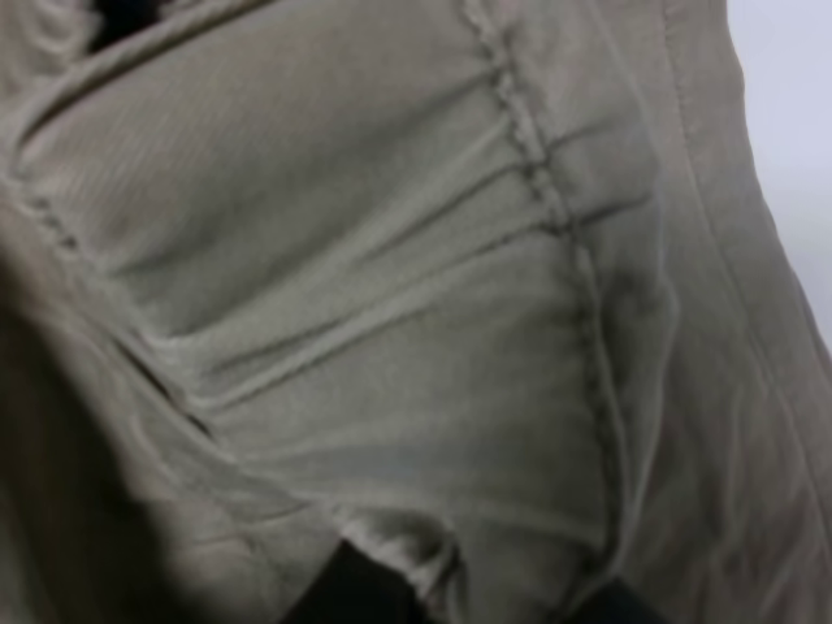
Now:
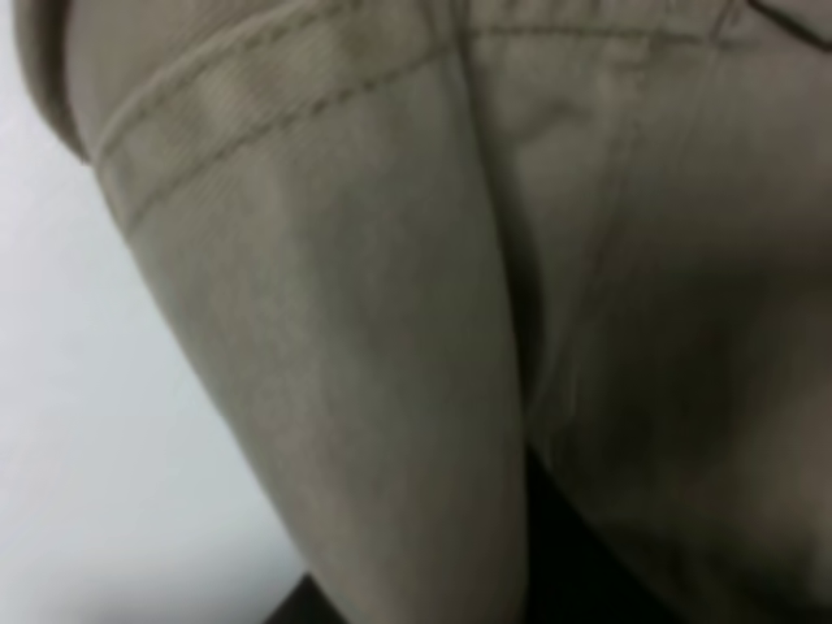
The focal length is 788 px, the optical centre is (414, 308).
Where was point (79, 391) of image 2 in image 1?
out of view
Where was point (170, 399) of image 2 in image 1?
out of view
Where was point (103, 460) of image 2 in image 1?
out of view
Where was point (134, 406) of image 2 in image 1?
out of view
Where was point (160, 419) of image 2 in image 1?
out of view
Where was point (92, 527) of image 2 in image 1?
out of view
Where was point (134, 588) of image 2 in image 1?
out of view
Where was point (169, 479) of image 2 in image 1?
out of view
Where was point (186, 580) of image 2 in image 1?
out of view
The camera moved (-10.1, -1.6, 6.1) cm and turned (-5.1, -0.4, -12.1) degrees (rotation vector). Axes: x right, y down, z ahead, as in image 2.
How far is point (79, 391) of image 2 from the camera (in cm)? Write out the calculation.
In image 1: out of view, so can't triangulate
Depth ≈ 11.7 cm
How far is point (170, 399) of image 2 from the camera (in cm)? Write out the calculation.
In image 1: out of view, so can't triangulate
Depth ≈ 12.0 cm
